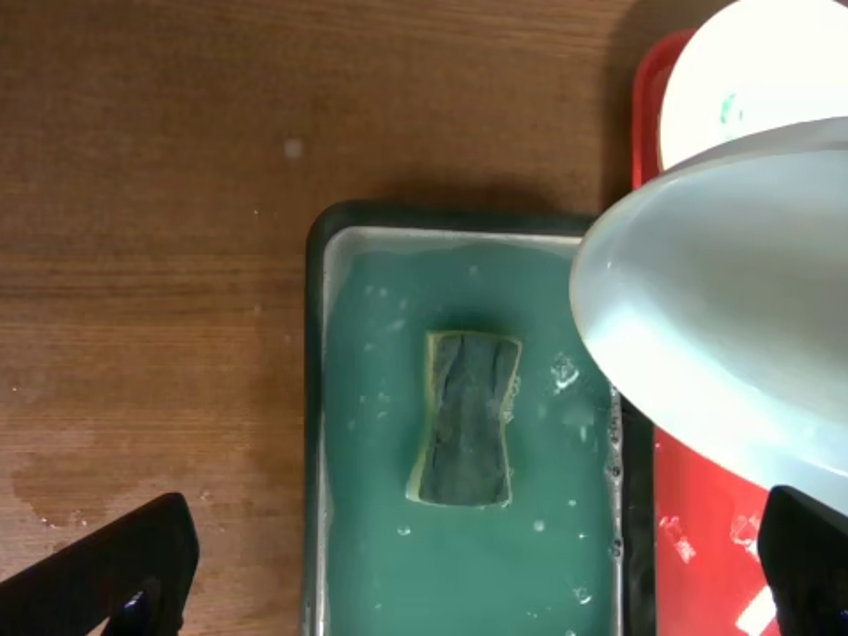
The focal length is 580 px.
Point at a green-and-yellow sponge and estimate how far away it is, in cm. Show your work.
Position in the image: (461, 421)
Opposite edges: (457, 507), (470, 330)
Span in the image = √((470 - 457)² + (507 - 330)²) = 177 px
Actual span ≈ 8.9 cm
Depth = focal length × actual span / span in the image = 580 × 8.9 / 177 = 29.2 cm
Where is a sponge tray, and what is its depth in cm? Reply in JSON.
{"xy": [331, 444], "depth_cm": 31.2}
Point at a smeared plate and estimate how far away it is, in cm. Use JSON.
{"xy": [781, 71], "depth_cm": 38.9}
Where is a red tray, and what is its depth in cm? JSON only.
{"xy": [691, 530], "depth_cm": 35.6}
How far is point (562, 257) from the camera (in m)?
0.35
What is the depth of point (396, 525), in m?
0.32
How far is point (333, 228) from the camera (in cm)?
31.3
